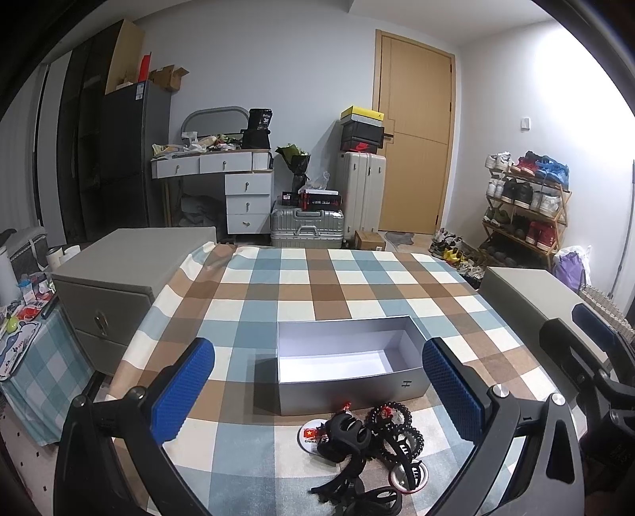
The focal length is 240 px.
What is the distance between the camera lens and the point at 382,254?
68.4cm

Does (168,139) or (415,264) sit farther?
(168,139)

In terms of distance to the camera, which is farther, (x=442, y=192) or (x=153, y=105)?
(x=442, y=192)

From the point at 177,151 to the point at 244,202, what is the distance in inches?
27.99

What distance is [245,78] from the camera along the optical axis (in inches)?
61.89

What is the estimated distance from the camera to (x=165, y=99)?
1430 mm

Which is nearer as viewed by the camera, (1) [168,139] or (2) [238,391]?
(2) [238,391]

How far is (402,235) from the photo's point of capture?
2310 millimetres

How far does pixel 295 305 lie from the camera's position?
0.436 metres

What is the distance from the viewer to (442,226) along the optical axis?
241.0 cm

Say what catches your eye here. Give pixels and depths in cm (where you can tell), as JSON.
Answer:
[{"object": "checked tablecloth", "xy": [318, 286], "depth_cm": 50.3}, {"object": "shoe rack", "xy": [524, 210], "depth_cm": 115.9}, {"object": "grey open box", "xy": [349, 367], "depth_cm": 31.0}, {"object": "cluttered low side table", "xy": [24, 318]}, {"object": "door", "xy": [413, 139], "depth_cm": 199.1}]

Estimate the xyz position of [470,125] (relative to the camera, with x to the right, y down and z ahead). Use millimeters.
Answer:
(1505, -1445, 1754)

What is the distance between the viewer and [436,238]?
214.6 cm

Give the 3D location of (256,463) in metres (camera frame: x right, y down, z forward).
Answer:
(-0.061, 0.189, 0.180)

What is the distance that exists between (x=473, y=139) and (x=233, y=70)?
230.9 cm

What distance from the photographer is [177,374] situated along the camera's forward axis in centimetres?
7.3

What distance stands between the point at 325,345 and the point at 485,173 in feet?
7.376

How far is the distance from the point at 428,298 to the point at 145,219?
1988 mm
